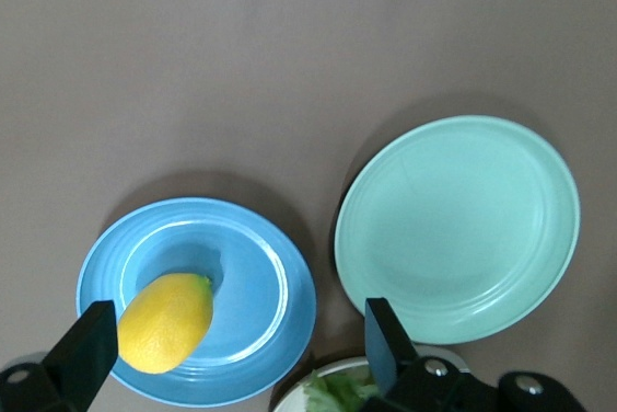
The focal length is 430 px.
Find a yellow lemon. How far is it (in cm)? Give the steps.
Position in the image: (163, 324)
Edge pixels: (136, 297), (198, 343)
Size in pixels = √((198 - 136)² + (343 - 297)²) = 77 px
Real size ≈ 5.9 cm
Distance from the camera = focal length × real size / size in pixels = 430 × 5.9 / 77 = 32.9 cm
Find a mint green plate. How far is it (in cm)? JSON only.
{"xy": [460, 219], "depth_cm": 35.6}
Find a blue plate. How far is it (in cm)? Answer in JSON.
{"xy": [260, 330], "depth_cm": 37.5}
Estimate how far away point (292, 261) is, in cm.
34.5
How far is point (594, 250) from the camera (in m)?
0.377
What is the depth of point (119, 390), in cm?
39.7
